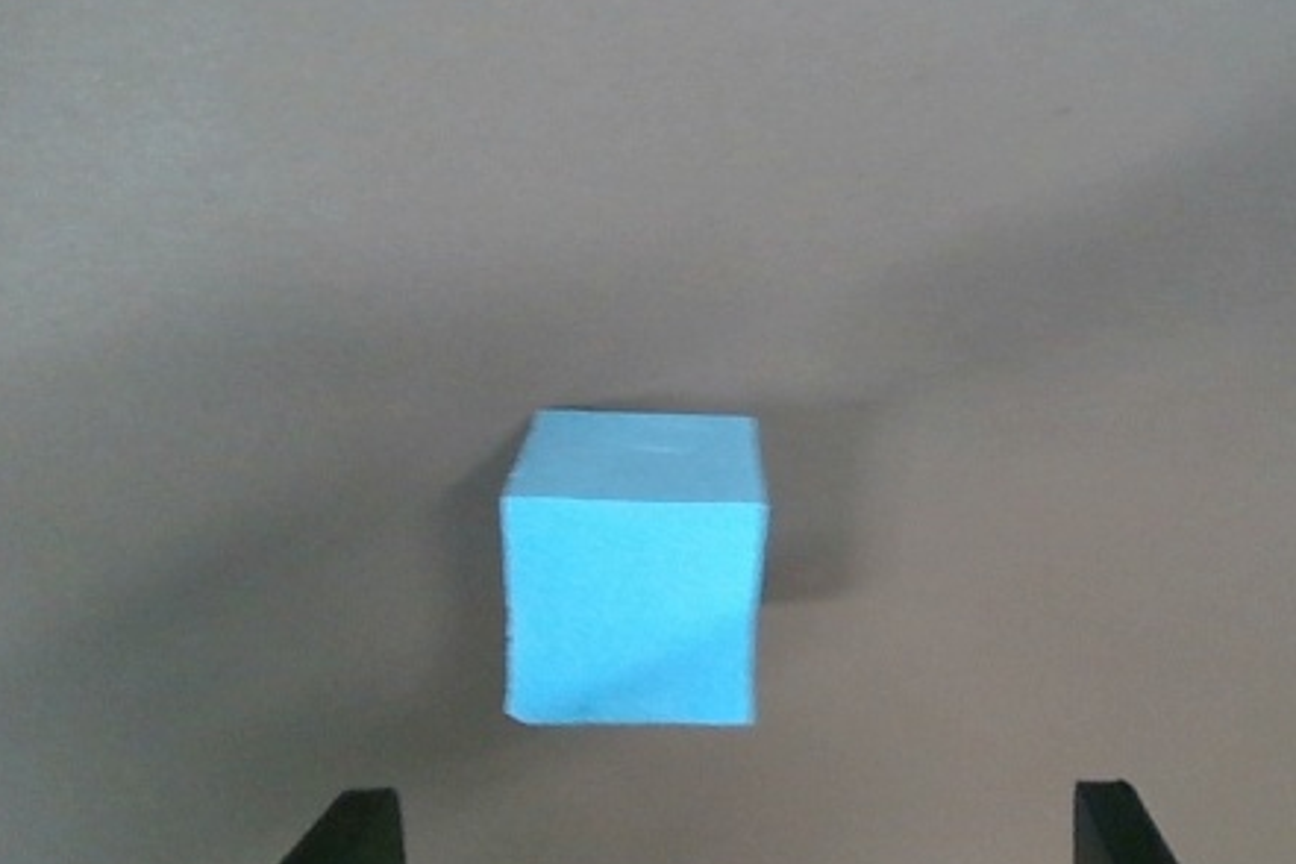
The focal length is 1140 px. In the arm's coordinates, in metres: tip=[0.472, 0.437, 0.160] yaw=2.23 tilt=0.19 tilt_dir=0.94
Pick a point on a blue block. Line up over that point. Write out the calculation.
Blue block: pixel (636, 515)
Going straight down, the gripper lands at: (738, 527)
Error right in the picture ≈ -0.023 m
Error up in the picture ≈ 0.004 m
Picture right, in the arm's axes = (cos(yaw), sin(yaw)) = (cos(2.23), sin(2.23)) = (-0.612, 0.790)
Picture up, in the arm's axes = (-sin(yaw), cos(yaw)) = (-0.790, -0.612)
Move = error right · picture right + error up · picture up = -0.023 · (-0.612, 0.790) + 0.004 · (-0.790, -0.612) = (0.011, -0.021) m
Goal = tip + move = (0.472, 0.437) + (0.011, -0.021) = (0.483, 0.416) m
Length of the move = √(0.011² + (-0.021)²) = 0.024 m
Lined up before the move (within 0.02 m)? 0.024 ≥ 0.02, so no
